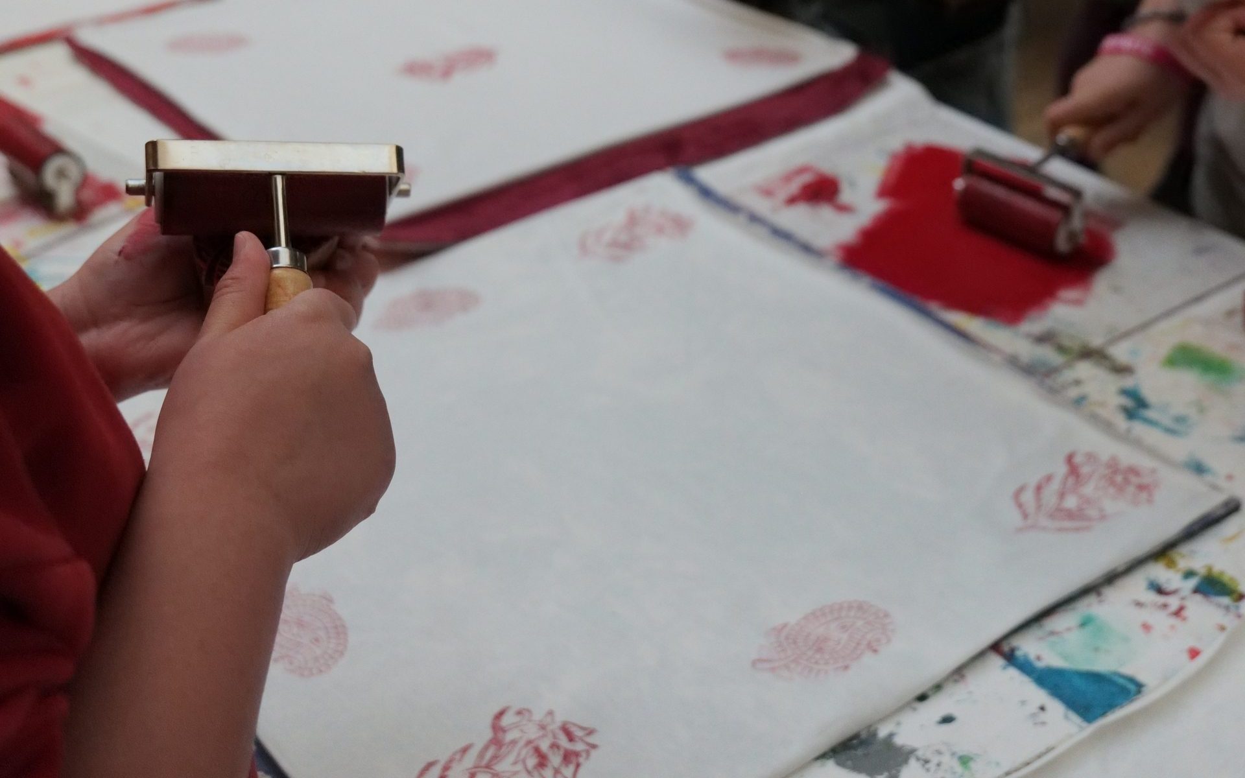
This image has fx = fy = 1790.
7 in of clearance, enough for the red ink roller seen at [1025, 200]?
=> yep
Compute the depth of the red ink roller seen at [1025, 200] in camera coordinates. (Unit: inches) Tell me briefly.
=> 43.0 in, roughly.
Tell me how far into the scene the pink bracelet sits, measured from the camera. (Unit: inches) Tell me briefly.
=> Somewhere near 46.0 in.
